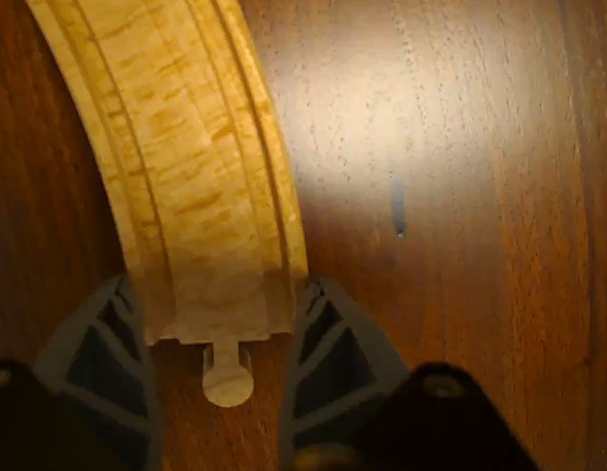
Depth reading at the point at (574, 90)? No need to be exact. 13 centimeters
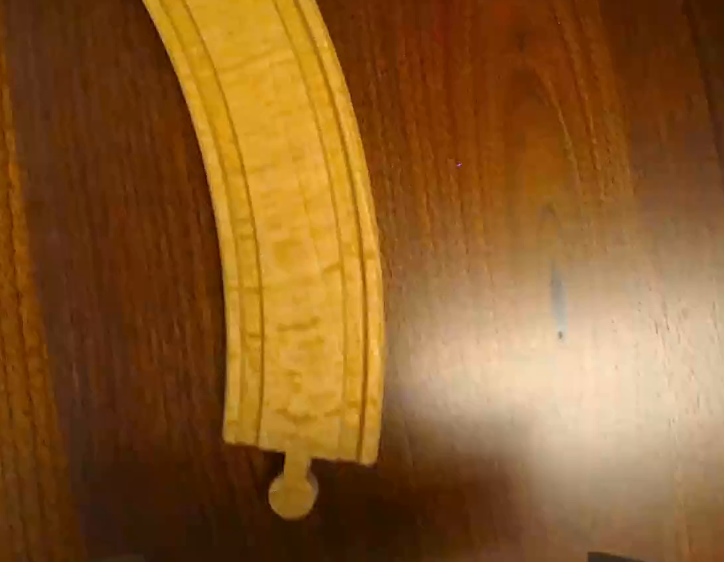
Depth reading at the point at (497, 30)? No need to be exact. 18 centimeters
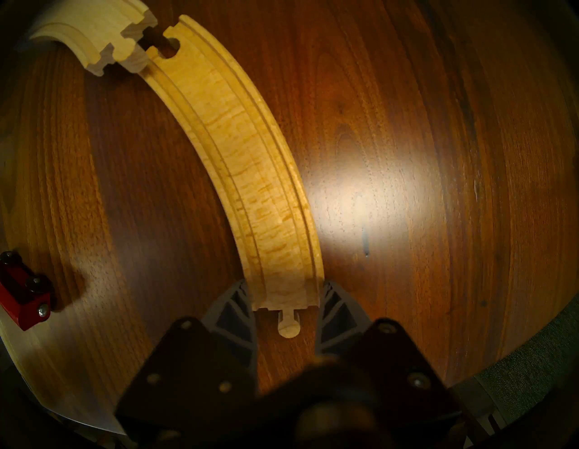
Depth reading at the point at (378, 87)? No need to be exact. 11 centimeters
